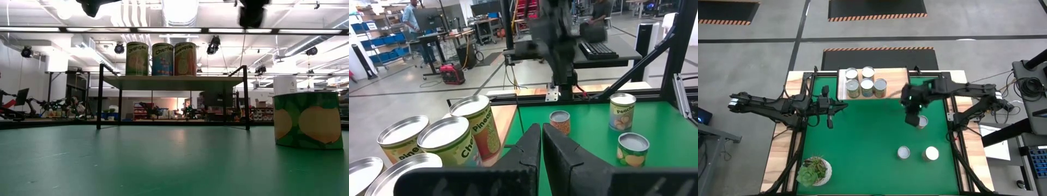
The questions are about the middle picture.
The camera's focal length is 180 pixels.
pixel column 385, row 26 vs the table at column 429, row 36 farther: pixel column 385, row 26
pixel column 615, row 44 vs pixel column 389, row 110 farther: pixel column 389, row 110
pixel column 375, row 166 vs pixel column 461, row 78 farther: pixel column 461, row 78
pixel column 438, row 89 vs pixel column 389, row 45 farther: pixel column 389, row 45
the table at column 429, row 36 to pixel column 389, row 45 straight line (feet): 7.6
